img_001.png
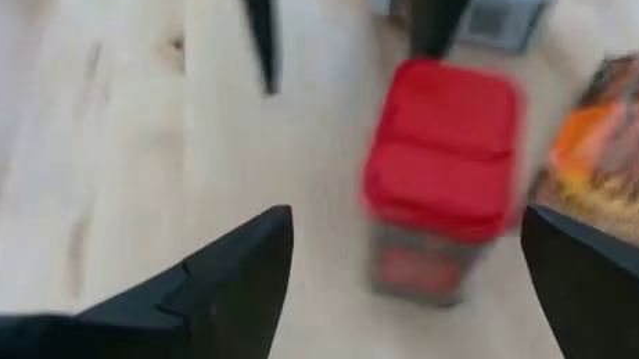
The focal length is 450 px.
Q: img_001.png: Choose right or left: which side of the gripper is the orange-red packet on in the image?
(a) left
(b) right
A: (b)
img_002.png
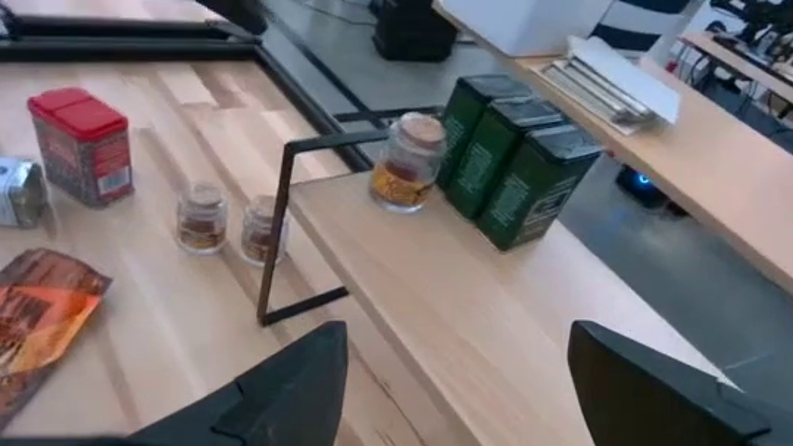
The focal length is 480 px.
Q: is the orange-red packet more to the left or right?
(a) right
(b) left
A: (b)
